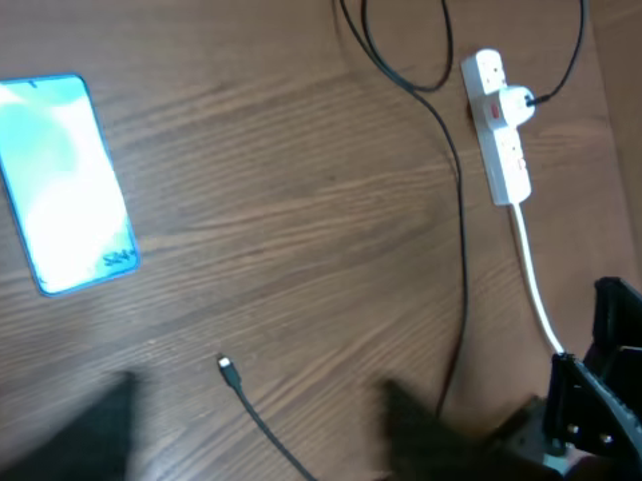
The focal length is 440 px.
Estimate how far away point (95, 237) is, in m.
0.330
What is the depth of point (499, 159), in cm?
57.0
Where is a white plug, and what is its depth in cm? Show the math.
Pixel: (502, 111)
Opposite edges: (488, 49), (524, 197)
Apparent size = √((524 - 488)² + (197 - 49)²) = 152 px
Actual size ≈ 20.3 cm
Distance = focal length × actual size / apparent size = 440 × 20.3 / 152 = 58.8 cm
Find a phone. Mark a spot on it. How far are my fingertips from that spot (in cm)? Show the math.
Where the fingertips would meet: at (260, 395), depth ≈ 9.5 cm
Phone: at (66, 198), depth ≈ 32.1 cm
Forward = object depth - fingertip depth = 32.1 - 9.5 = 22.6 cm
Right of the fingertips ≈ -14.6 cm
Down from the fingertips ≈ -6.6 cm
Distance = √(forward² + right² + down²) = √(22.6² + (-14.6)² + (-6.6)²) = 27.7 cm
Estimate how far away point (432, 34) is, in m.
0.552
